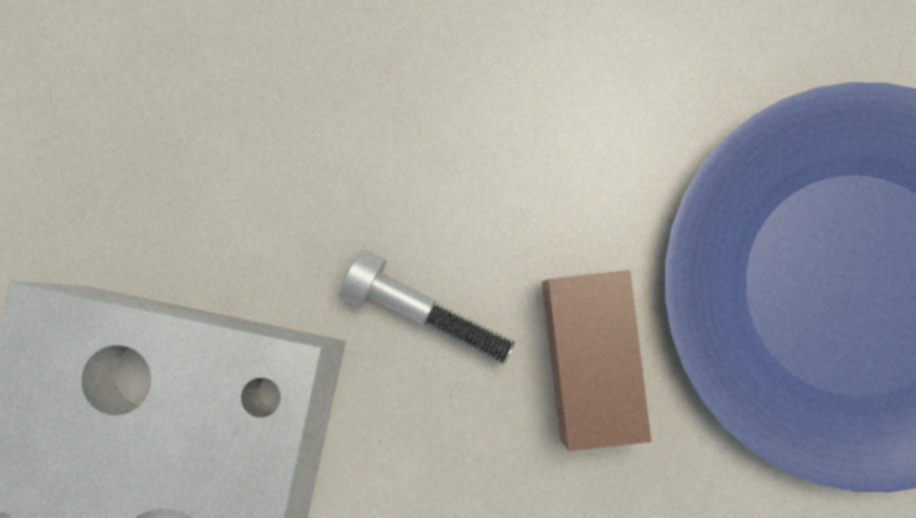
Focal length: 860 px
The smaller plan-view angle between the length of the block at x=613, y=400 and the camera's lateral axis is 84 degrees.
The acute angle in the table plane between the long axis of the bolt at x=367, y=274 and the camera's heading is 62 degrees.
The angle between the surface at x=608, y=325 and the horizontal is 0 degrees.
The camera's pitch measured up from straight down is 4 degrees.
